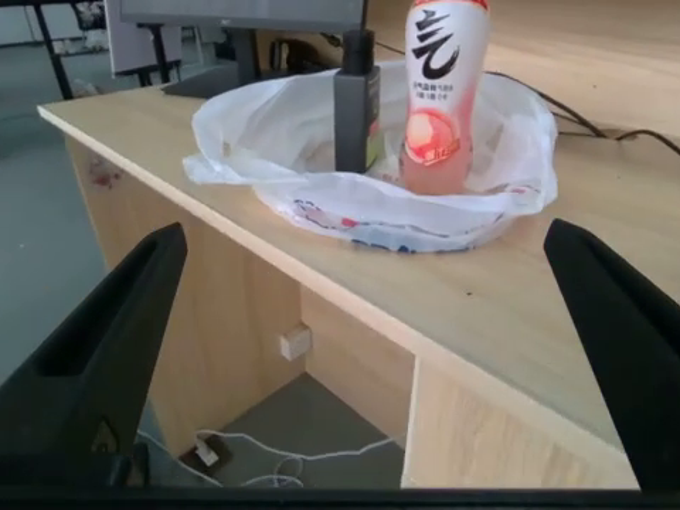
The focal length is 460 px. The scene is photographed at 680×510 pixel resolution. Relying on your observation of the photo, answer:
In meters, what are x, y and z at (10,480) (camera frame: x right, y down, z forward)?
(-0.044, 0.030, 0.060)

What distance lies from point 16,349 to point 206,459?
2.695 ft

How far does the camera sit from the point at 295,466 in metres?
1.212

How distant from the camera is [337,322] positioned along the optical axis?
1.233 metres

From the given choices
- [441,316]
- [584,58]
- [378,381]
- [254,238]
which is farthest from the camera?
[378,381]

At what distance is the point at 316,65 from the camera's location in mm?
911

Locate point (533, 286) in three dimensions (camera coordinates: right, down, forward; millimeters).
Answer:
(149, 25, 355)

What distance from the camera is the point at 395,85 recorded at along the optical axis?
0.520 meters

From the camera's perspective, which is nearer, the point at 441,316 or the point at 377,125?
the point at 441,316

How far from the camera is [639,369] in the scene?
0.275ft

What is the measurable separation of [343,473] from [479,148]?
3.284 feet

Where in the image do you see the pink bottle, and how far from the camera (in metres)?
[441, 98], 0.392 metres

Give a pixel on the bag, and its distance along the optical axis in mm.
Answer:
(506,169), 414 mm

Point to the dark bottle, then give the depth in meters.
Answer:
(356,115), 0.473 meters

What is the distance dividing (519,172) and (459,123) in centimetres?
6.6

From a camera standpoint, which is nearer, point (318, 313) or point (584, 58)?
point (584, 58)

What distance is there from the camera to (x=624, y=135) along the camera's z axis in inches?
22.13

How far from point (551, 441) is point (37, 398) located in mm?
266

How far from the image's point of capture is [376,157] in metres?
0.521

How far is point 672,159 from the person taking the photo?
51.5 cm
